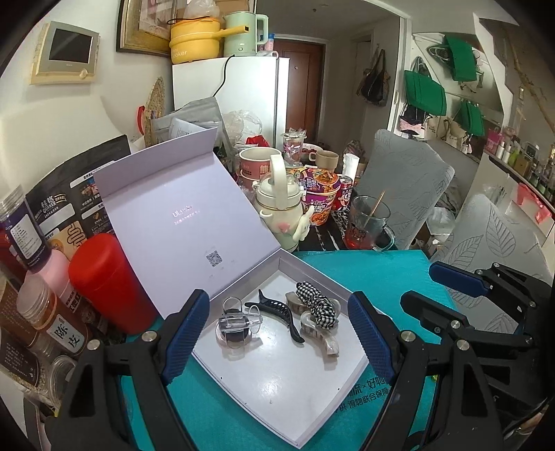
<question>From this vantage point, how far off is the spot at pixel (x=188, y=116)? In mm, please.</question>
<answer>434</answer>
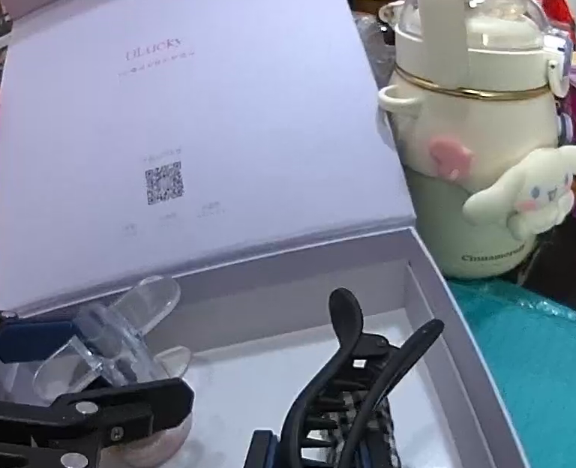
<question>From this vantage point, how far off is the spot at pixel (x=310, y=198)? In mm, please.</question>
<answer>208</answer>
